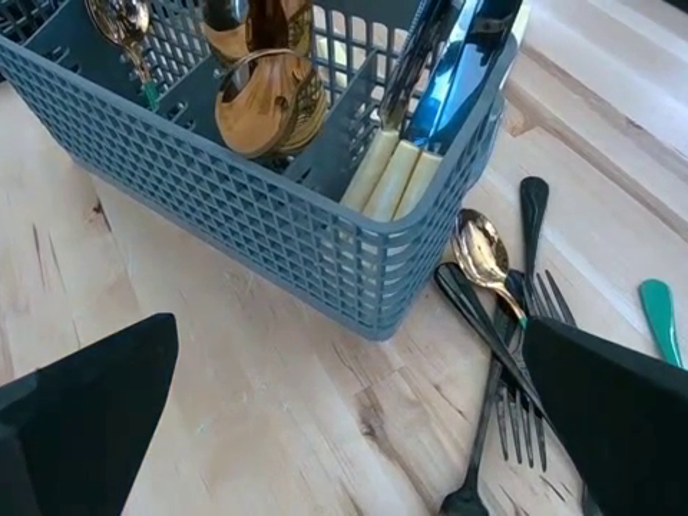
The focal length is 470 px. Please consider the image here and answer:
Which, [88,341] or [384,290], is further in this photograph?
[88,341]

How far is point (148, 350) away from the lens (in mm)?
87

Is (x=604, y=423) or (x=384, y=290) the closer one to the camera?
(x=604, y=423)

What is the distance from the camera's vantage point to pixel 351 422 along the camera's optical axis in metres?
0.269

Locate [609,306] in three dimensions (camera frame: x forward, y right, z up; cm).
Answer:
(30.1, 16.4, -3.0)

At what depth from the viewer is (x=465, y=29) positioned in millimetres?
192

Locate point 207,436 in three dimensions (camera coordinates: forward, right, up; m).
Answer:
(0.266, -0.080, -0.104)

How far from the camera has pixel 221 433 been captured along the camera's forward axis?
0.875 feet

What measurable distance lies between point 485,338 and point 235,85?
0.662ft

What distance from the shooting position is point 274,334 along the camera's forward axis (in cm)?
29.6

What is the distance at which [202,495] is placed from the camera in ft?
0.821

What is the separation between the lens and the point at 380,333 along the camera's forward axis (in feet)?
0.919

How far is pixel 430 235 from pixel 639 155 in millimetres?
238

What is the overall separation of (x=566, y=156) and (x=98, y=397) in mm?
370

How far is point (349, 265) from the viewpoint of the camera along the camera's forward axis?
0.710 ft

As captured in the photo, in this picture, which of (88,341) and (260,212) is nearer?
(260,212)

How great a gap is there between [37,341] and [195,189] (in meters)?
0.160

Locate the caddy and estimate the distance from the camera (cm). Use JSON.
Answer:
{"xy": [283, 215], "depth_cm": 21.1}
